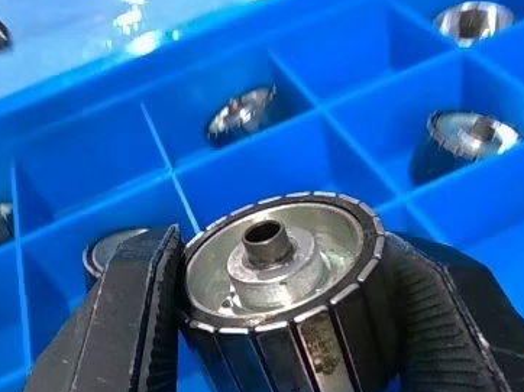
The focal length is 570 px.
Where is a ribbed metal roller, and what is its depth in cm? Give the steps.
Position in the image: (287, 313)
Opposite edges: (185, 324), (389, 299)
Size in pixels = √((389 - 185)² + (324 - 299)²) = 206 px
True size ≈ 2.9 cm
Depth = focal length · true size / size in pixels = 570 · 2.9 / 206 = 8.0 cm
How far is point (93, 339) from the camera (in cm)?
6.7
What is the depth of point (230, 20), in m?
0.210
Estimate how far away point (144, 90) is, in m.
0.215
